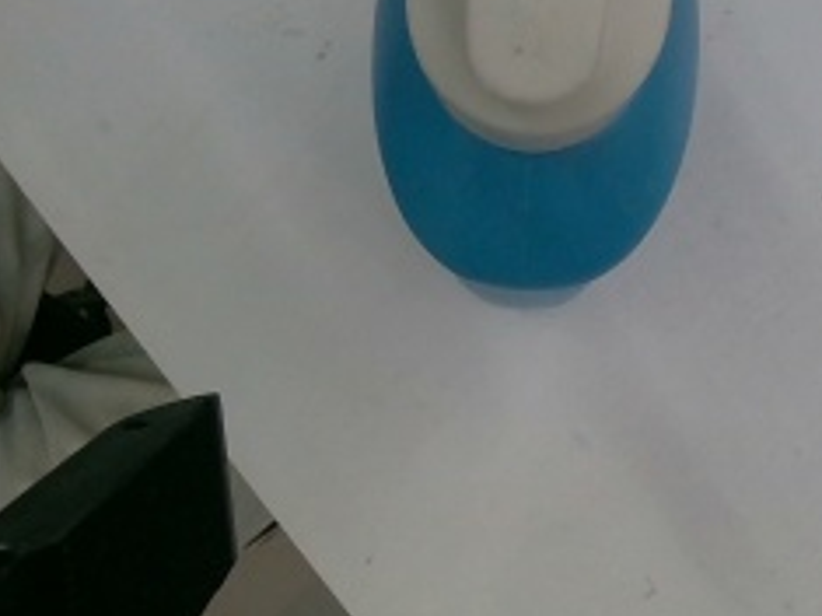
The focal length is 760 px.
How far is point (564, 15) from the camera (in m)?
0.085
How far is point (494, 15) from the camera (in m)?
0.085
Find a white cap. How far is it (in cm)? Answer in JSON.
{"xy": [536, 36], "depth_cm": 8.5}
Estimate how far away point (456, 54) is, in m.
0.091
